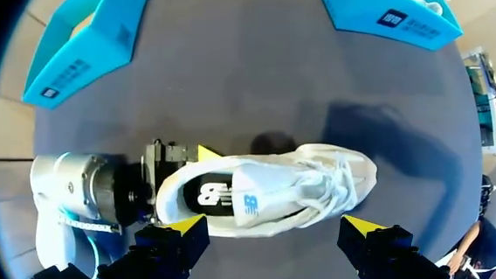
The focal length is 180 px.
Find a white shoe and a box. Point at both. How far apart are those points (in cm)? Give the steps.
White shoe: at (249, 194), depth ≈ 17.7 cm
Box: at (360, 5), depth ≈ 21.1 cm
Gap in the image plane ≈ 33.3 cm
Depth gap = 21.1 − 17.7 = 3.4 cm
Straight-line distance = √(gap in the image plane² + depth gap²) = √(33.3² + 3.4²) = 33.5 cm
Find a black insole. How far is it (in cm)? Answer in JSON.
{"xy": [206, 193], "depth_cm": 22.0}
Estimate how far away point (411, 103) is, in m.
0.31
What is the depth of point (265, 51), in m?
0.28
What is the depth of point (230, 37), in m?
0.27
